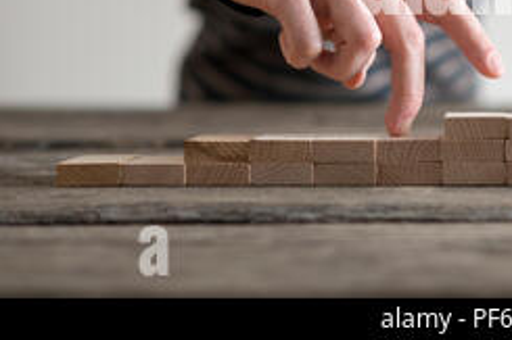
**Question:** the wooden block located at (90, 172) further than 30 cm from cam
(yes/no)
**Answer:** Yes.

**Question:** If you stretched a string from the wooden block located at (90, 172) straight to the spot at (343, 167), how long would it be in cm? Number only.
**Answer:** 9.8

**Question:** Tell me how far into the scene the spot at (343, 157) sits, measured from the camera. Measure in cm. Number only.
**Answer:** 54.6

**Question:** Estimate how far the spot at (331, 149) lies from the spot at (391, 13) in the physical scene. Measure in cm. Number only.
**Answer:** 6.4

